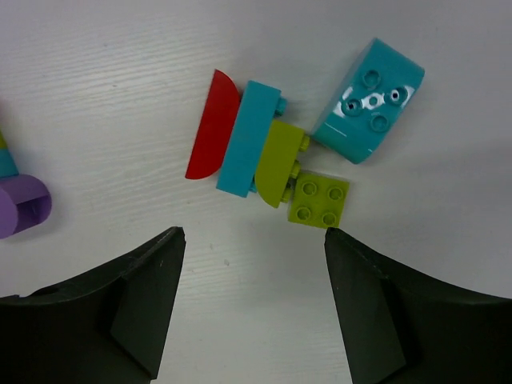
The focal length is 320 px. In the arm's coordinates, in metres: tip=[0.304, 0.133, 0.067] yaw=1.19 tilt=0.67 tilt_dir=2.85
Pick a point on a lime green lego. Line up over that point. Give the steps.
Lime green lego: pixel (278, 166)
Going straight down, the gripper lands at: (261, 203)
Error right in the image ≈ 0.011 m
Error up in the image ≈ 0.029 m
Image right, in the arm's axes = (cos(yaw), sin(yaw)) = (cos(1.19), sin(1.19)) = (0.372, 0.928)
Image up, in the arm's axes = (-sin(yaw), cos(yaw)) = (-0.928, 0.372)
Move = error right × image right + error up × image up = 0.011 × (0.372, 0.928) + 0.029 × (-0.928, 0.372) = (-0.023, 0.021) m
New position = tip + move = (0.304, 0.133) + (-0.023, 0.021) = (0.281, 0.154) m
Distance to move = √((-0.023)² + 0.021²) = 0.031 m
Already lined up (within 0.02 m)? 0.031 ≥ 0.02, so no
